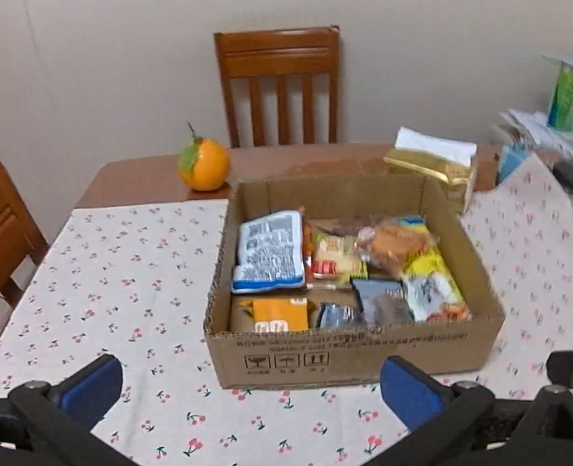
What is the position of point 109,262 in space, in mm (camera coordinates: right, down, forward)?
(-235, 37, 507)

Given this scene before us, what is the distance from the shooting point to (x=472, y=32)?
119.7 centimetres

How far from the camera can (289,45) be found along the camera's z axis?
1189 millimetres

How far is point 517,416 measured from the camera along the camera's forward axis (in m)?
0.082

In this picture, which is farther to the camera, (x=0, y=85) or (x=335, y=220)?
(x=0, y=85)

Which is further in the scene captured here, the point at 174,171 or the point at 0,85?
the point at 0,85

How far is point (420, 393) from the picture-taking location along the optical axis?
0.350ft

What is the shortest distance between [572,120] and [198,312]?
4.408 feet

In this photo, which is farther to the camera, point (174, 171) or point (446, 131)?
point (446, 131)

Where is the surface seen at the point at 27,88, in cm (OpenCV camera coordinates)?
(-95.9, -57.0, 125.5)

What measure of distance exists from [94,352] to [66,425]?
36.8 centimetres

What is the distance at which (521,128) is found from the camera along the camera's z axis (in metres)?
1.160

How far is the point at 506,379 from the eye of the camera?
343 mm

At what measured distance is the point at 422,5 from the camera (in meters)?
1.154

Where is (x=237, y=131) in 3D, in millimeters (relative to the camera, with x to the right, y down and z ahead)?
(-159, -336, 1317)

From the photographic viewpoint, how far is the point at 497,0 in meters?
1.115

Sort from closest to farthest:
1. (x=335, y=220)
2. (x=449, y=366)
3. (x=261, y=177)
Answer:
1. (x=449, y=366)
2. (x=335, y=220)
3. (x=261, y=177)

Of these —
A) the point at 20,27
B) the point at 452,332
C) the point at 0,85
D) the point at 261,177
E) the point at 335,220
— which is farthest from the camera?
the point at 0,85

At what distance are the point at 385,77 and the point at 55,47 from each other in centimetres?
116.2

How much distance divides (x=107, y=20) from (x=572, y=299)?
1433 mm

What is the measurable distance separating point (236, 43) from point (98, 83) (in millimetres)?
522

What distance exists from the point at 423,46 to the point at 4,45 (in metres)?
1.502

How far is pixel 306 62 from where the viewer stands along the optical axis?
1.217m
